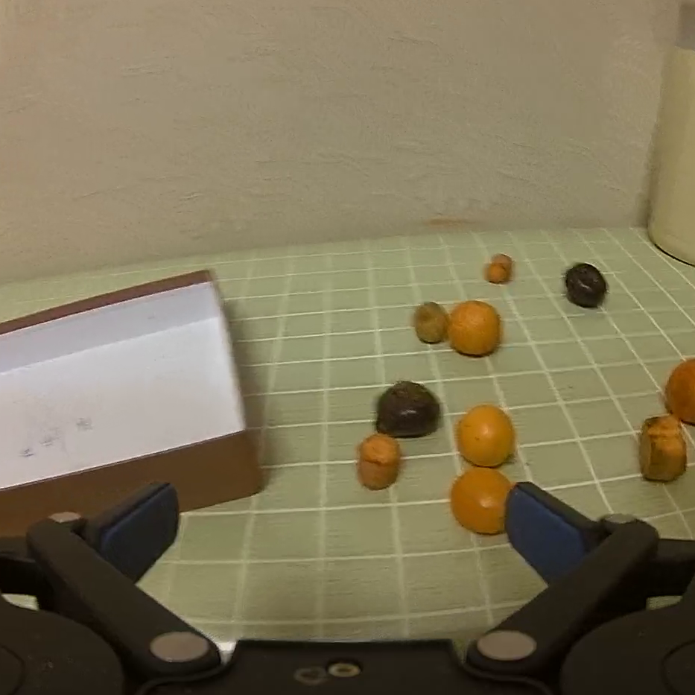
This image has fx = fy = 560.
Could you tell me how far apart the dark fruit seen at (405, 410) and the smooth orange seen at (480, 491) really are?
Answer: ~0.077m
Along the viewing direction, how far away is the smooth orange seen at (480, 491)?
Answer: ~0.255m
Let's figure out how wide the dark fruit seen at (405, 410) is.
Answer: ~0.037m
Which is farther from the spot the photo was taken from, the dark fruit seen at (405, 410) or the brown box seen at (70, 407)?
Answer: the brown box
